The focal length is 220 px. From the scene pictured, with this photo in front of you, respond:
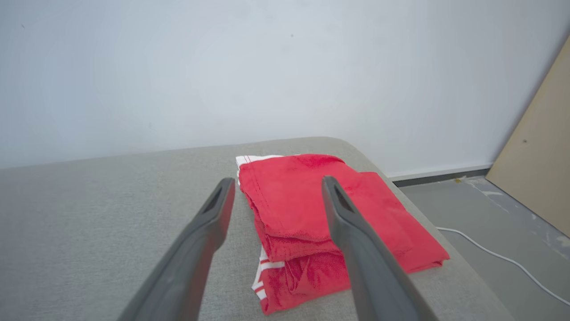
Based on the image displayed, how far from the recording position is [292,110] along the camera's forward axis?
609mm

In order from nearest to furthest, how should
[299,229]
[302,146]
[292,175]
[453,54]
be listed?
[299,229] → [292,175] → [302,146] → [453,54]

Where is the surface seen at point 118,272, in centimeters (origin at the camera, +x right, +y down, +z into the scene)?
(-17.5, 10.1, 22.5)

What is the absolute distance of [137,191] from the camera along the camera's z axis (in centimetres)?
32.7

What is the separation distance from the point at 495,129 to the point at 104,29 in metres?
1.222

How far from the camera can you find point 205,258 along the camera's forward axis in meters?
0.074

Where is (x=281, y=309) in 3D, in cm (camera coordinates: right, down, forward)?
(-0.4, 12.3, 20.0)

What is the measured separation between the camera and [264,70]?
53.8 centimetres

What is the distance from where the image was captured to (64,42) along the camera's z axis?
43.4cm

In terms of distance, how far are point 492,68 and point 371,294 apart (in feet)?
3.043

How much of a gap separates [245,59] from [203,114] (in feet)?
0.567

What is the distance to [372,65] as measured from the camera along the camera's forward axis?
579mm

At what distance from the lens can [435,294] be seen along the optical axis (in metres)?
0.230

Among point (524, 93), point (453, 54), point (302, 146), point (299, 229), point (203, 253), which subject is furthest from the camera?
point (524, 93)

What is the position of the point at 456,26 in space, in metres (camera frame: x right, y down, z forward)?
(0.455, -0.398, 0.561)

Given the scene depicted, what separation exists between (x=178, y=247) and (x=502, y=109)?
108.4 cm

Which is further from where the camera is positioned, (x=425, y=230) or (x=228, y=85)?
(x=228, y=85)

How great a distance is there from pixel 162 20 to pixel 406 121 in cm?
70.9

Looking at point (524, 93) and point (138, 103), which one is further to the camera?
point (524, 93)

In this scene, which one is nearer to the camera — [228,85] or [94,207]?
[94,207]

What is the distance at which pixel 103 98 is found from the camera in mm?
505

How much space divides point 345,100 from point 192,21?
419 millimetres

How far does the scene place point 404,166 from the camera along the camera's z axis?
80.0 centimetres
